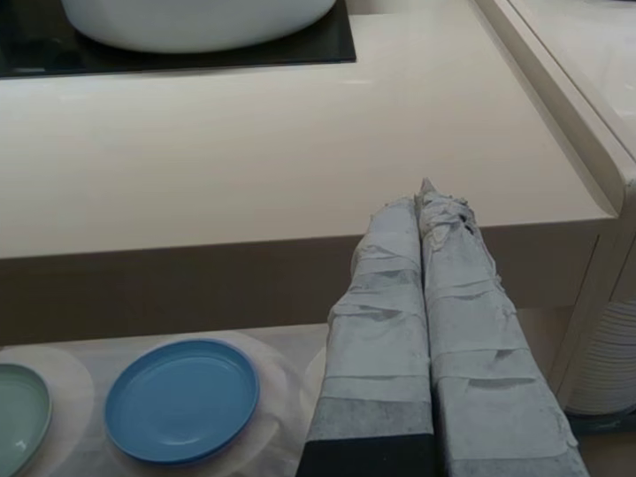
Q: Which is farther out, the point at <111, 95> or the point at <520, 142>?
A: point at <111, 95>
Q: Which is farther out, the point at <64, 204> or the point at <102, 126>?
A: point at <102, 126>
Q: Which is farther out, the point at <505, 203> or the point at <179, 403>?
A: point at <179, 403>
Q: Please report the distance between the lens and the point at <132, 288>. Answer in centimeters. Leave out the unit.
A: 40.2
